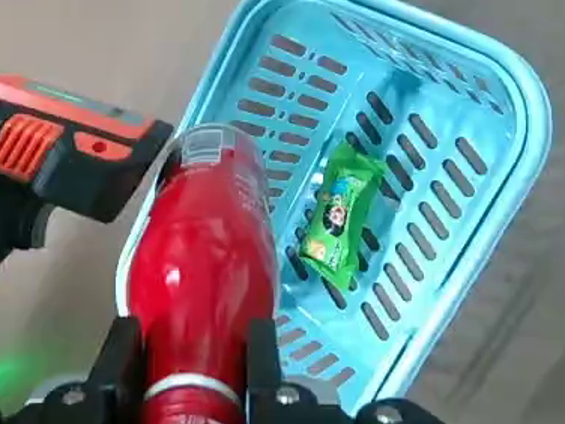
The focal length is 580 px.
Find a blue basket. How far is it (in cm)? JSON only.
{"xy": [322, 62], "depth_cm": 51.1}
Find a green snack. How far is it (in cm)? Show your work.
Position in the image: (332, 242)
Edge pixels: (323, 273), (362, 155)
Size in the image = sqrt((362 - 323)^2 + (273 - 155)^2) = 124 px
Actual size ≈ 11.5 cm
Depth = focal length * actual size / size in the image = 580 * 11.5 / 124 = 53.8 cm
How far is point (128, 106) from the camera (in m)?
0.742
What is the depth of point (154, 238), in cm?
18.1
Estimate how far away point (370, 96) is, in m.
0.555
